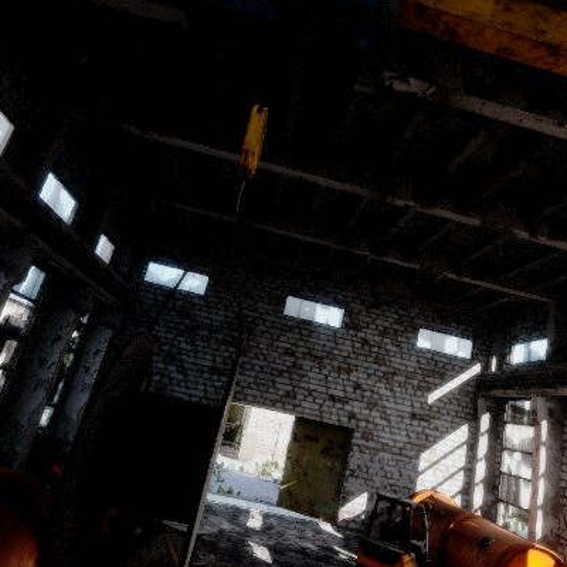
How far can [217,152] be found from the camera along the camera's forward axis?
12.3m

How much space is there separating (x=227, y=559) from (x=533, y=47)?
13184 millimetres

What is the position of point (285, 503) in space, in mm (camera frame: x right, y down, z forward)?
(168, 9576, 20173)

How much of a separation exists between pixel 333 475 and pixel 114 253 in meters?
13.4

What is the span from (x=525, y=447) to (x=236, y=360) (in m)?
42.3

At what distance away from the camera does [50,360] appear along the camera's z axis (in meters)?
14.9

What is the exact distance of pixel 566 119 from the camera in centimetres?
806

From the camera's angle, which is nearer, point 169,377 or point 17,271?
point 17,271

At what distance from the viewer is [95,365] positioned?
19.1 m

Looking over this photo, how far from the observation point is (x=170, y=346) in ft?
65.4

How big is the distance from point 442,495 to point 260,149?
1678 cm

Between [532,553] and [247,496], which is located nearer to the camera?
[532,553]

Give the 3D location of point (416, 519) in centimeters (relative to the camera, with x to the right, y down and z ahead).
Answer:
(469, 824, 1591)

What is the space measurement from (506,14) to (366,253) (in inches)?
487

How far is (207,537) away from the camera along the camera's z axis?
14.0 meters

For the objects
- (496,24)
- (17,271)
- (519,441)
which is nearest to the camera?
(496,24)

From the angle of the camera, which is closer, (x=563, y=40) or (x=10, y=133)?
(x=563, y=40)

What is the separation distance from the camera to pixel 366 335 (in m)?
20.8

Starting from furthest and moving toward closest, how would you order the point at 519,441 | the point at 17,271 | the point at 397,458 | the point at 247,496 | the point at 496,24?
the point at 519,441 > the point at 247,496 > the point at 397,458 > the point at 17,271 > the point at 496,24

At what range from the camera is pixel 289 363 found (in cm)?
2016

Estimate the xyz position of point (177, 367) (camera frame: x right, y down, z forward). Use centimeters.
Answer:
(-440, 354, 1974)

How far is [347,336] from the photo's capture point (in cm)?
2066

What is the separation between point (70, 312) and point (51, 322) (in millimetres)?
609
